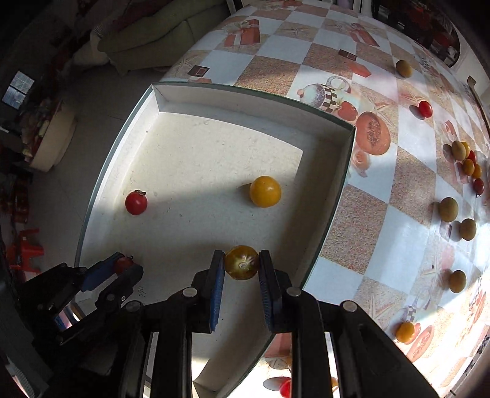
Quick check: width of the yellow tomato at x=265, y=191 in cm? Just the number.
2.4
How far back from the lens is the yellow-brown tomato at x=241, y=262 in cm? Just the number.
10.8
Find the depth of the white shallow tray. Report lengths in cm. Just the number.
17.5
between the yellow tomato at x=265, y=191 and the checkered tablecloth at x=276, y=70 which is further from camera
checkered tablecloth
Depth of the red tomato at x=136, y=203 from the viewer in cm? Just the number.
15.5
